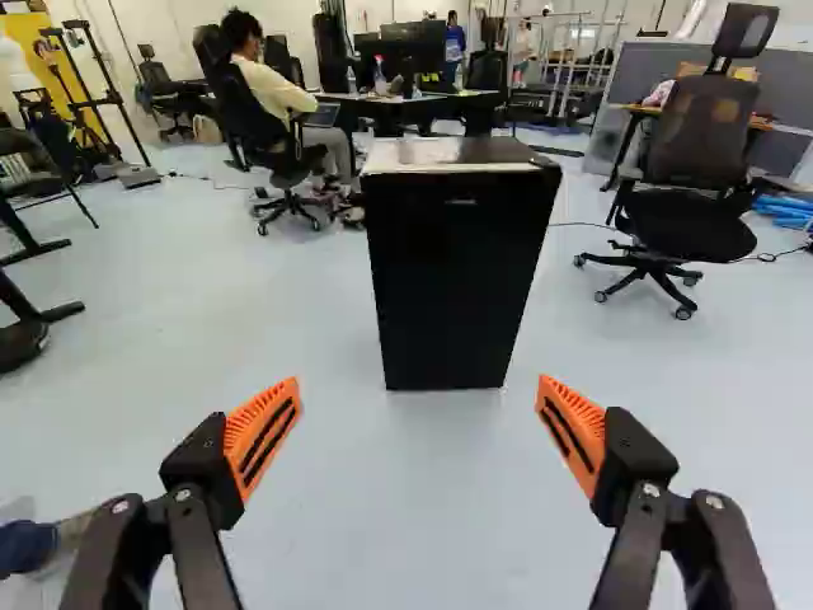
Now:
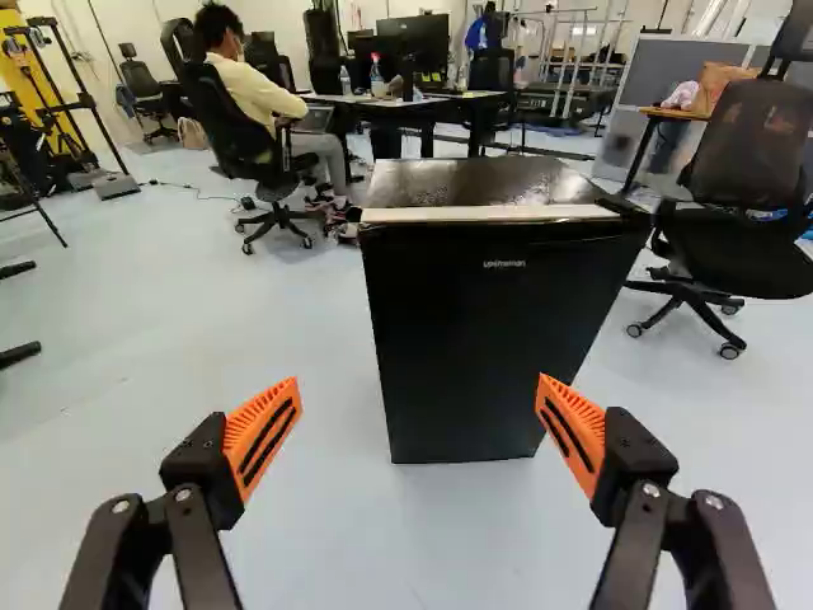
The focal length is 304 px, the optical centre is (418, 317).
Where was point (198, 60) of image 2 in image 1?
[224, 60]
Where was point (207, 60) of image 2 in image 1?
[232, 60]
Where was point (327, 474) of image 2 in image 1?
[333, 397]
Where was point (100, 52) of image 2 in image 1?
[120, 53]
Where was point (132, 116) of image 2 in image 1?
[150, 113]
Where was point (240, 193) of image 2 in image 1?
[254, 183]
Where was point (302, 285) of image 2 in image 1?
[312, 260]
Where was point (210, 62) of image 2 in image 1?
[234, 63]
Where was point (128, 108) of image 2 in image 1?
[147, 106]
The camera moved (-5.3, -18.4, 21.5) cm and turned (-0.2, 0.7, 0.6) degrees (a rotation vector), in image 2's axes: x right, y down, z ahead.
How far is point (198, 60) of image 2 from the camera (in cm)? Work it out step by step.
Match in image 1: (224, 60)
Lens distortion: too large to triangulate
Depth by eye ≈ 133.8 cm
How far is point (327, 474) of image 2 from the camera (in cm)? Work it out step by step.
Match in image 1: (333, 397)
Lens distortion: small
Without the rotation = (333, 397) rotated by (0.2, -0.7, -0.6) degrees = (330, 397)
Shift in y = 397 - 474 = -77 px
Pixels from centre = 397 - 317 = 80 px
Depth = (focal length × move down - pixels from centre × move ahead) / shift = (304 × (-18.4) - 80 × 21.5) / (-77) = (-5593.6 - 1720) / (-77) = -7313.6 / (-77) = 95.0 cm
